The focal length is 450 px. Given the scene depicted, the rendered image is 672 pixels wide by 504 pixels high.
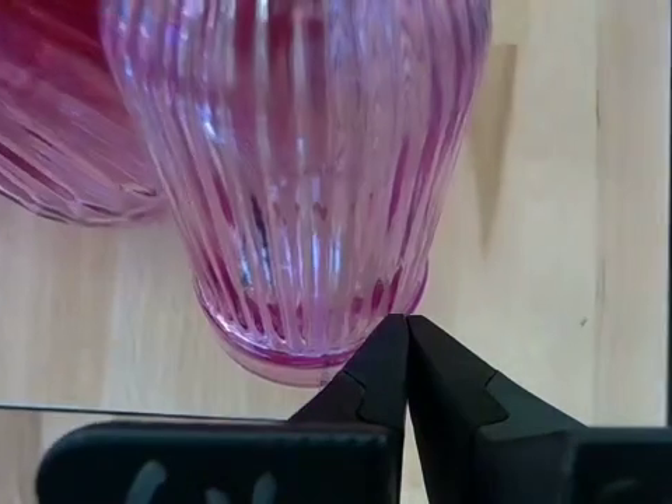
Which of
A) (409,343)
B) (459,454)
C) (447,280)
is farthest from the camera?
(447,280)

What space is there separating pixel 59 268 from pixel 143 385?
5.5cm

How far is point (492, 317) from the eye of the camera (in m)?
0.251

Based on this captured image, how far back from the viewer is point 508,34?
24.7cm

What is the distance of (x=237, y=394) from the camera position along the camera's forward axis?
0.189 meters

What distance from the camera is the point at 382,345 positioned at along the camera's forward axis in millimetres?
86

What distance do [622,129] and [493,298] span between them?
0.424 feet

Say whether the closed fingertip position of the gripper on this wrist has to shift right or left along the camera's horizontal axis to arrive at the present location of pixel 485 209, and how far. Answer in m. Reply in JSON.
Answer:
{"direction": "right", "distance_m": 0.065}

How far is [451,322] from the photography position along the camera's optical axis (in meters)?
0.248

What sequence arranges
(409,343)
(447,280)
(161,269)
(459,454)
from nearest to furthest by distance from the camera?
1. (459,454)
2. (409,343)
3. (161,269)
4. (447,280)

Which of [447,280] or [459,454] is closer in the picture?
[459,454]

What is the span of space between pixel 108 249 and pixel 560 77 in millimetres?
249

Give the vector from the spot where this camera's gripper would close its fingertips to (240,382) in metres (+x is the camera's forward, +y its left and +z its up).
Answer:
(0.081, 0.057, -0.034)

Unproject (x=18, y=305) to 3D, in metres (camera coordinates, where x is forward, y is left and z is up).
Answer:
(0.177, 0.119, -0.020)

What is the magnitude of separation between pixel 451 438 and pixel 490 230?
19.9 centimetres

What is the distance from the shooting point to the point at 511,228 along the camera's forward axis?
0.822ft

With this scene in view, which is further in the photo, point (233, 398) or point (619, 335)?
point (619, 335)

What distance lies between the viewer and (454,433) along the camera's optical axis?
0.065 meters

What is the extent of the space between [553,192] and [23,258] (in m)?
0.257

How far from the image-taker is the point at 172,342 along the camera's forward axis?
185 millimetres

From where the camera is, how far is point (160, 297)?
184 mm

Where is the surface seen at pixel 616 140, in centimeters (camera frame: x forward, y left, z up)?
(25.8, -16.7, 6.6)

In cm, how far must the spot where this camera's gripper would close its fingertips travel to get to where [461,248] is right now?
14.9

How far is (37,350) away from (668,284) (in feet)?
1.091

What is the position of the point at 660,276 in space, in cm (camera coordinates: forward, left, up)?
(26.5, -20.1, -1.5)

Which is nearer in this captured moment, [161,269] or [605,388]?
[161,269]

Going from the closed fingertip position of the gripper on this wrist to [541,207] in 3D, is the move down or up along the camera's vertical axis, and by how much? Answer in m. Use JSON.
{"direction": "up", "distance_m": 0.045}
